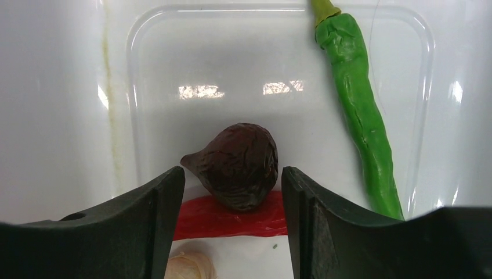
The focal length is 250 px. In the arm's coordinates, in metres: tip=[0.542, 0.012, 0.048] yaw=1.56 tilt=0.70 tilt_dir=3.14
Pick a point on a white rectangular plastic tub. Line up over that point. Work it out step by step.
White rectangular plastic tub: at (132, 75)
Where the gripper would land: (232, 171)
Offset right in the picture ≈ -0.065 m
Offset up in the picture ≈ 0.057 m
Picture right, in the arm's axes = (cos(yaw), sin(yaw)) = (cos(1.56), sin(1.56)) = (0.011, 1.000)
Picture up, in the arm's axes = (-sin(yaw), cos(yaw)) = (-1.000, 0.011)
Move = offset right × picture right + offset up × picture up = -0.065 × (0.011, 1.000) + 0.057 × (-1.000, 0.011) = (-0.058, -0.064) m
New position = tip + move = (0.542, 0.012) + (-0.058, -0.064) = (0.484, -0.052) m
Distance to move = √((-0.058)² + (-0.064)²) = 0.086 m
Lined up before the move (within 0.02 m)? 0.086 ≥ 0.02, so no
